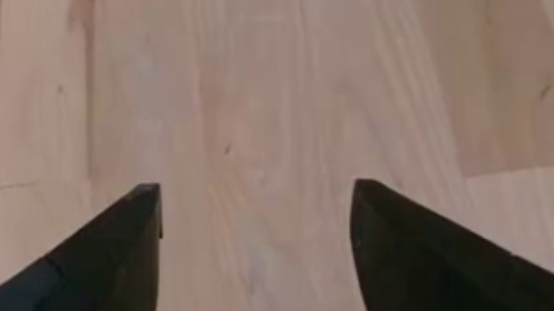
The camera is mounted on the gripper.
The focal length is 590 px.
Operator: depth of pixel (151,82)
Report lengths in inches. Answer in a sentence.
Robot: Pixel (151,82) has a depth from the camera of 9.6 inches.
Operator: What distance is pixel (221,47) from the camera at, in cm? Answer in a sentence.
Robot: From where the picture was taken, pixel (221,47) is about 24.8 centimetres away.
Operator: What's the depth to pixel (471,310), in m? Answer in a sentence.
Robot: Pixel (471,310) is at a depth of 0.073 metres.
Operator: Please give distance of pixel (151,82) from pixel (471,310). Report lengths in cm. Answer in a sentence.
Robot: The Euclidean distance from pixel (151,82) to pixel (471,310) measures 19.4 centimetres.
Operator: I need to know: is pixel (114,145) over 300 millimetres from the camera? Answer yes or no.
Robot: no
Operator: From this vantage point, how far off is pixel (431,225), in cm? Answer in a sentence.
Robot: Seen from the camera, pixel (431,225) lies at a depth of 9.1 centimetres.
